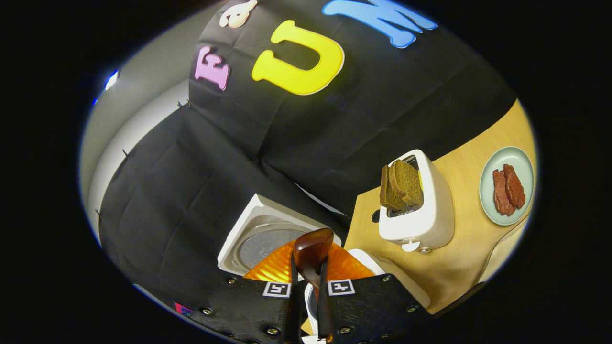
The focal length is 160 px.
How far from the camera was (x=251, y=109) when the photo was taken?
56.6 cm

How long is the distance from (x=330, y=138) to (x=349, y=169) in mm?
165

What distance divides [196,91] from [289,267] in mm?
940

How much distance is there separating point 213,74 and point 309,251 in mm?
852

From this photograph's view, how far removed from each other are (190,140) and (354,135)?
0.88 metres

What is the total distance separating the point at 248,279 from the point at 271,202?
184mm

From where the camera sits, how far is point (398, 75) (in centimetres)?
28.5

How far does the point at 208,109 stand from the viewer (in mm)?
590

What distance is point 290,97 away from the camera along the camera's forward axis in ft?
1.59

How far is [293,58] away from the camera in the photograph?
1.175 feet

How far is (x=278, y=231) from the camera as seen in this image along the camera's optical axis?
24.3 cm

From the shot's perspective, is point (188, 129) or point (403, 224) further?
point (188, 129)

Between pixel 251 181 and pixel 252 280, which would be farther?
pixel 251 181

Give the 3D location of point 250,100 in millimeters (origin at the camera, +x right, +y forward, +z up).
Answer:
(-238, 541, 354)

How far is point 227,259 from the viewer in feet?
0.74

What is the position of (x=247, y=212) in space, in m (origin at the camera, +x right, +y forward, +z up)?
(-0.092, 0.219, -0.066)

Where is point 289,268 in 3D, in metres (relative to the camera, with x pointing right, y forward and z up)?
(-0.011, 0.083, -0.069)

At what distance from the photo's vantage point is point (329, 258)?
0.10 metres

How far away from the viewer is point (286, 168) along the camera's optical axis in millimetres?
739

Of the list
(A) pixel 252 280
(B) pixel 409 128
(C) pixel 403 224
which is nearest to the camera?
(A) pixel 252 280

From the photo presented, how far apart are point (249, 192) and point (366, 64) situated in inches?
32.06

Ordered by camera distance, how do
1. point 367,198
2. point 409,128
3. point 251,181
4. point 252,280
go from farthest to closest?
point 251,181
point 367,198
point 409,128
point 252,280

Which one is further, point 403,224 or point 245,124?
point 245,124
